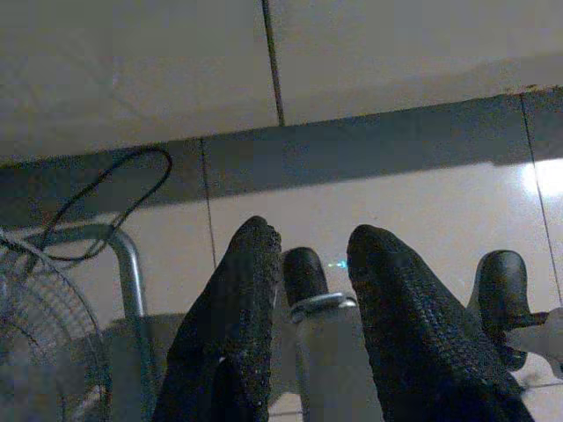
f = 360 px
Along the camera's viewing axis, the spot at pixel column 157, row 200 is 63 cm out.
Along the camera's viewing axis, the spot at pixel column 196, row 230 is 63 cm out.
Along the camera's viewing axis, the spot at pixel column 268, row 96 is 44 cm out.
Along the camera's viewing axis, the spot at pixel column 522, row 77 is 48 cm out.
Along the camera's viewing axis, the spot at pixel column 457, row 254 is 61 cm out.
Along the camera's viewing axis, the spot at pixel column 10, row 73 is 32 cm out.
